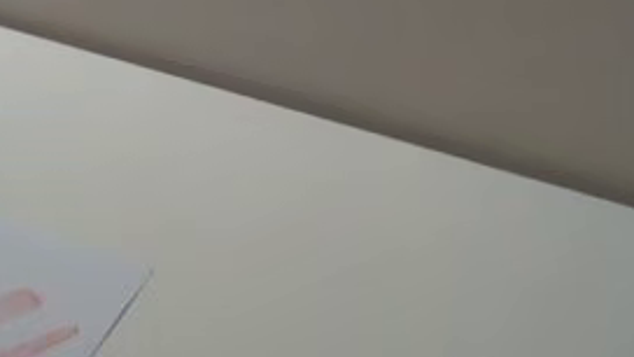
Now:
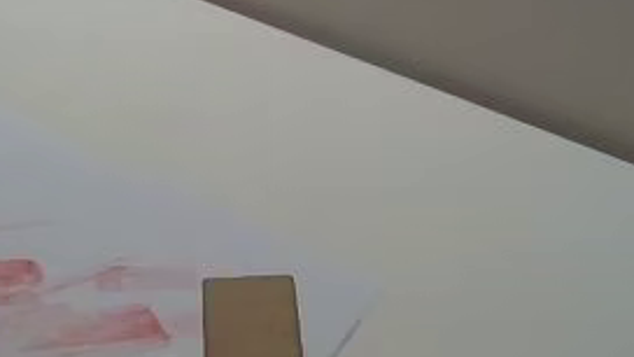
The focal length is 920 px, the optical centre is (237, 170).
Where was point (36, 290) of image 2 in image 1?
out of view
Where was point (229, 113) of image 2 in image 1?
[12, 125]
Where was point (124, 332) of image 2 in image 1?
out of view
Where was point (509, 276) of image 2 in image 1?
[268, 245]
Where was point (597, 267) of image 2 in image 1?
[346, 228]
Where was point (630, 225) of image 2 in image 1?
[375, 188]
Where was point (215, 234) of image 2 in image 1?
out of view
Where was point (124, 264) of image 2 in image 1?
out of view
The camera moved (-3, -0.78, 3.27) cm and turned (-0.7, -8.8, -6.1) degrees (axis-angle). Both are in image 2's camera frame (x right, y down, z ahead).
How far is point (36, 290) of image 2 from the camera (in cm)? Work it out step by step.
Same point in image 1: out of view, so can't triangulate
Estimated depth ≈ 29.2 cm
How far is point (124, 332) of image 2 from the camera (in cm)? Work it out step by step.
Same point in image 1: out of view, so can't triangulate
Estimated depth ≈ 28.0 cm
